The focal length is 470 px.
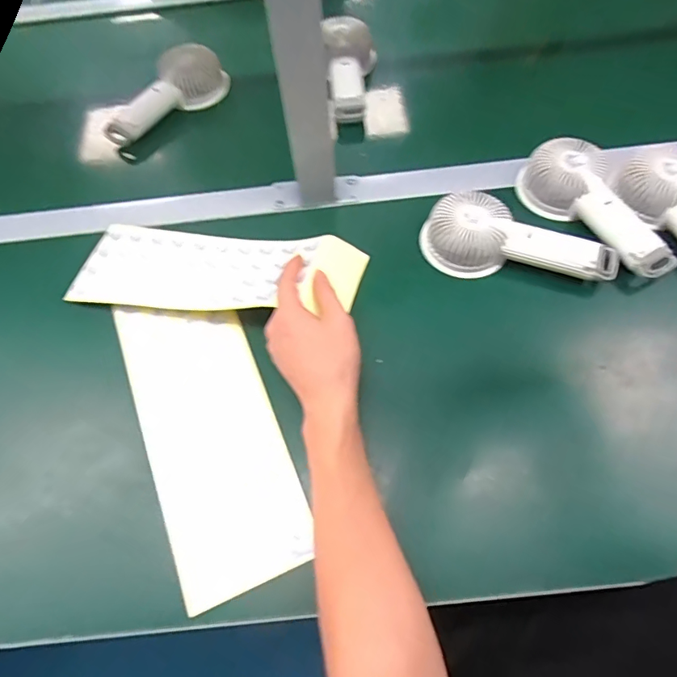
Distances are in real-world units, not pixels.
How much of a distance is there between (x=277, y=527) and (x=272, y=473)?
0.045 m

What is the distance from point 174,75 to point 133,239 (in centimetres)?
24.0

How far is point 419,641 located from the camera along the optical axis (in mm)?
304

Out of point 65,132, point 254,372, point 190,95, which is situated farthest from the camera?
point 65,132

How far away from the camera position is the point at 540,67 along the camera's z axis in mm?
674

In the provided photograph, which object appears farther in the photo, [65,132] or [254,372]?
[65,132]

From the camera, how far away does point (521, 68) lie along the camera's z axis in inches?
26.80

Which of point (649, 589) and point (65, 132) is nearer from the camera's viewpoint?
point (649, 589)

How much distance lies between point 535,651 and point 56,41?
3.480ft

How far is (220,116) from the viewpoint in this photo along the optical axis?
0.626 metres

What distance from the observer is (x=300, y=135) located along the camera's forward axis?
44.6 centimetres

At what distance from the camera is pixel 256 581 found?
362 millimetres

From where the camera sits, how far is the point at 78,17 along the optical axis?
78.3 cm

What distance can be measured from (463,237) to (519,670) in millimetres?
349

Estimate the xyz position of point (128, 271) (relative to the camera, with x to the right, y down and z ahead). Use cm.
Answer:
(-21.9, -6.9, 48.6)

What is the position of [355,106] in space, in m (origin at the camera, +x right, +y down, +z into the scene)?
(0.021, -0.283, 0.568)

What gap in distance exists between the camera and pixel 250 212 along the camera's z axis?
0.549 meters

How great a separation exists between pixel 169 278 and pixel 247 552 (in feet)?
0.894

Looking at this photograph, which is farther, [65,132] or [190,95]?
[65,132]

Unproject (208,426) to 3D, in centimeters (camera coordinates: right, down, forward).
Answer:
(-11.8, 8.0, 42.3)

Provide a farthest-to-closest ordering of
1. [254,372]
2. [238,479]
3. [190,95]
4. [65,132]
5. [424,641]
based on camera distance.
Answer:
[65,132] → [190,95] → [254,372] → [238,479] → [424,641]

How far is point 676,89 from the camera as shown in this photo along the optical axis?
69.1 centimetres

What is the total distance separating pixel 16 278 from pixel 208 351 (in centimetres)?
24.0
